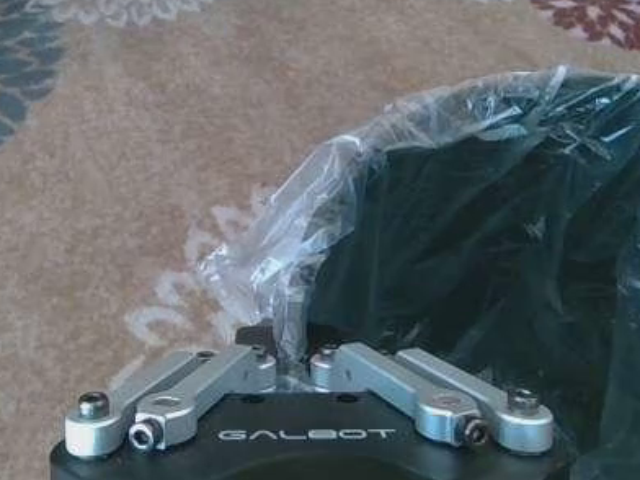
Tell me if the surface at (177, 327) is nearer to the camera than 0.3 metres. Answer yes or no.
no
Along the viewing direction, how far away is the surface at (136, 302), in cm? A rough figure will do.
55
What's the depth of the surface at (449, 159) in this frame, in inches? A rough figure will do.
9
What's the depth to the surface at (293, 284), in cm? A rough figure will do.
17
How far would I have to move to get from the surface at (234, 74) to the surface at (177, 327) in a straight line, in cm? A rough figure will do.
33
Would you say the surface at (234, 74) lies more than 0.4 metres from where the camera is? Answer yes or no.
yes
